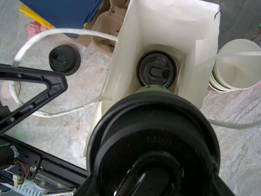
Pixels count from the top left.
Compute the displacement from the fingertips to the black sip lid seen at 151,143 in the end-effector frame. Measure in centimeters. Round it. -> 0 centimetres to the right; 3 centimetres up; 0 centimetres back
